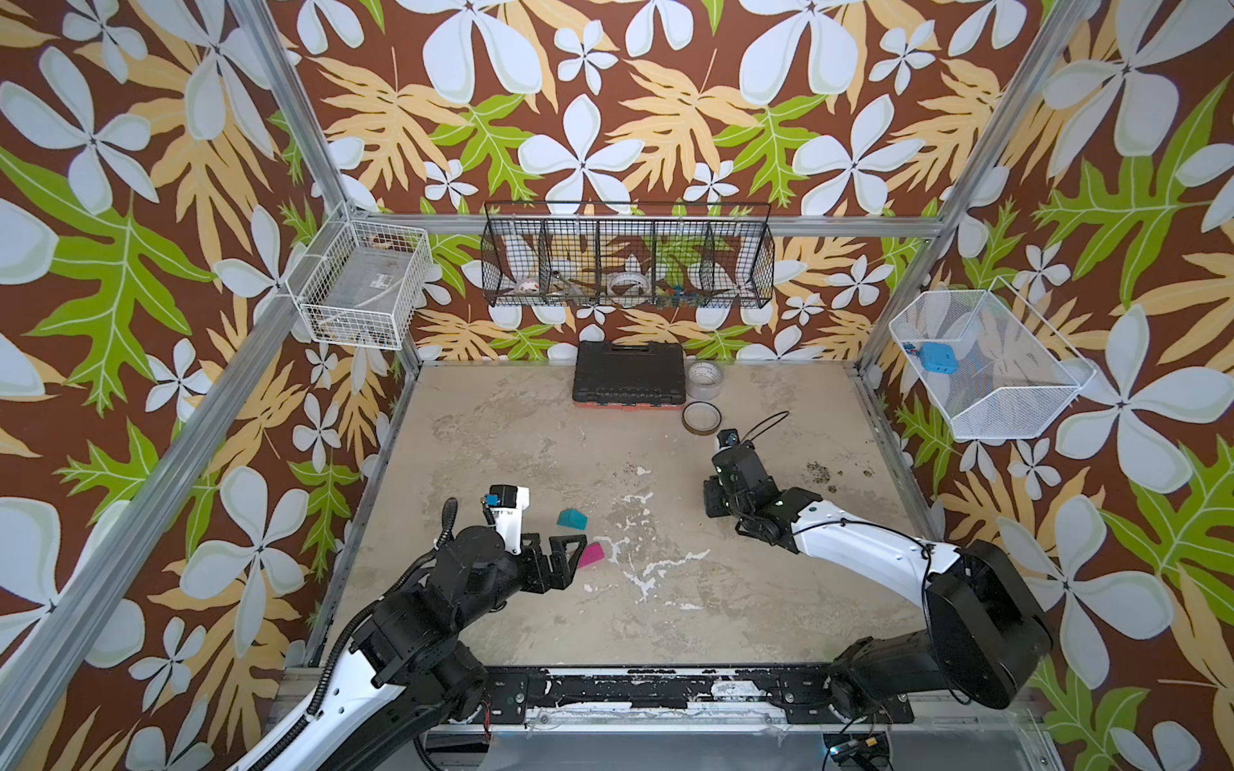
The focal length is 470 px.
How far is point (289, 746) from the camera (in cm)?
44.2
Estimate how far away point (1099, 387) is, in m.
0.644
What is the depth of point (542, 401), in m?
1.155
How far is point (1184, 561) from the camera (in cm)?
54.4
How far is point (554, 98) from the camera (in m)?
0.785
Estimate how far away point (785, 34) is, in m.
0.719
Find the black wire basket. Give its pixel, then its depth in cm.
(545, 255), 98.8 cm
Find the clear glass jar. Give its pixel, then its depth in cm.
(703, 378), 118.7 cm
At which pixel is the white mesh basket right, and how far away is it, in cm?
(995, 369), 82.8 cm
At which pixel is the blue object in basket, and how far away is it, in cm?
(936, 358), 87.7 cm
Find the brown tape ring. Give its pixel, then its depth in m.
(699, 418), 1.106 m
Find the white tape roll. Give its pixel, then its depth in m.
(626, 284), 1.007 m
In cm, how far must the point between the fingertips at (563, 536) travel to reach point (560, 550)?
9.8
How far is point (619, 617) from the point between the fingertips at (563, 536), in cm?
23.1
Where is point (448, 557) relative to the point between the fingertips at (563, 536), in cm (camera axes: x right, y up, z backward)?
-9.9, 3.5, 21.3
